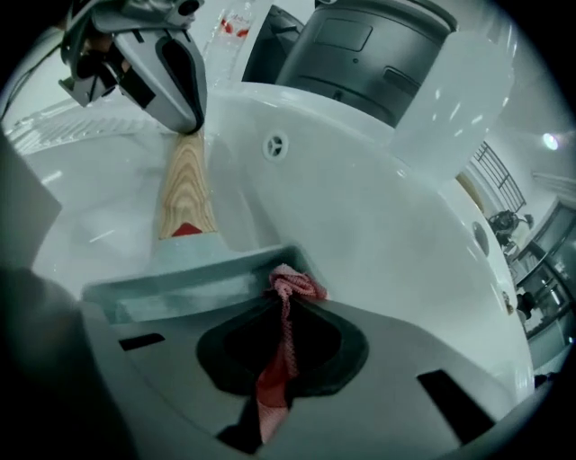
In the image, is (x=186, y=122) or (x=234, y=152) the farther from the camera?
(x=234, y=152)

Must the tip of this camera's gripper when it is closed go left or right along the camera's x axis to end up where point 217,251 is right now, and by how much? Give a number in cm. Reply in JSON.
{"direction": "left", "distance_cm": 3.8}

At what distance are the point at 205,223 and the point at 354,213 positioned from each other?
3.82 inches

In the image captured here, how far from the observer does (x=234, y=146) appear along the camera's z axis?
0.432 ft

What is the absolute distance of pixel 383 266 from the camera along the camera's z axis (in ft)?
0.24

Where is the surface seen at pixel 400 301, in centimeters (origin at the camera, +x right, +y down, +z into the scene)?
(7.7, 5.0, 6.9)

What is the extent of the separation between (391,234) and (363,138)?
2.32 inches

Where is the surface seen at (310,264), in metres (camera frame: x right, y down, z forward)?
(0.018, 0.030, 0.107)

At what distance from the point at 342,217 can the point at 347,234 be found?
1.1 centimetres

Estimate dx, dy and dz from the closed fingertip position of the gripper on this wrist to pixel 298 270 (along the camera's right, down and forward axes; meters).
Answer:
(0.016, -0.017, 0.006)

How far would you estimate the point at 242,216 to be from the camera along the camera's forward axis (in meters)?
0.15

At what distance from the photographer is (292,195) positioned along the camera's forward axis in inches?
4.05

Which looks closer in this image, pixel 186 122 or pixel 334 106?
pixel 186 122

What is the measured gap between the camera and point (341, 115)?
0.412 feet

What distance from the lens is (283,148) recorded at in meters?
0.10

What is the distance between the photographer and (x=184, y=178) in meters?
0.08

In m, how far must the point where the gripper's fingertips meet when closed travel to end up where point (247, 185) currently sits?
0.11

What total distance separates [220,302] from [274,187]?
0.337ft

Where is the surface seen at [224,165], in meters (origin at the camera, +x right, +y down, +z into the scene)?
(-0.076, -0.075, 0.146)

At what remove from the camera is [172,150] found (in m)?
0.09

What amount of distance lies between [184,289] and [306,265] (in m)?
0.10

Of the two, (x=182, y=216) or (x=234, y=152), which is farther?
(x=234, y=152)

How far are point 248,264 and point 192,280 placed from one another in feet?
0.14

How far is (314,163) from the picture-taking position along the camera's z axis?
85 millimetres

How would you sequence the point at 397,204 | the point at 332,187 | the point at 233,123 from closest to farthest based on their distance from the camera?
the point at 397,204
the point at 332,187
the point at 233,123

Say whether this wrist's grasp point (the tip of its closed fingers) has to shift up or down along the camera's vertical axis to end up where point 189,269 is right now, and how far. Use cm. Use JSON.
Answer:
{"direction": "up", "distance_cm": 2.9}

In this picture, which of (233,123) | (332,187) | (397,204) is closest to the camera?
(397,204)
